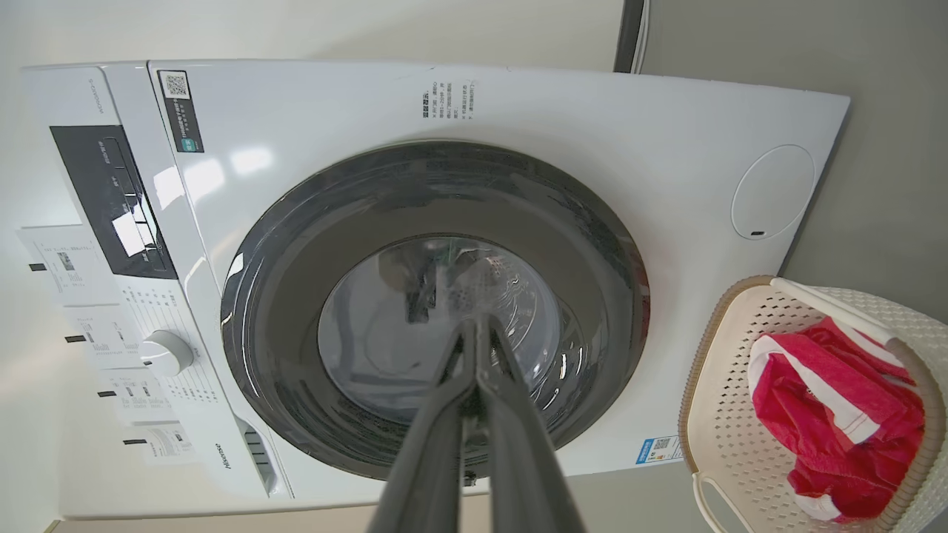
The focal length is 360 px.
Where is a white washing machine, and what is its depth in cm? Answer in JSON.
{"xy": [330, 204], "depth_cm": 34.4}
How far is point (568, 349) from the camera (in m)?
0.48
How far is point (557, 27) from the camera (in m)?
0.79
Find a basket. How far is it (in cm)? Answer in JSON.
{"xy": [738, 461], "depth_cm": 49.7}
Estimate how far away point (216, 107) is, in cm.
34.0
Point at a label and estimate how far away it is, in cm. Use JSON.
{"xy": [175, 89], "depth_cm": 33.4}
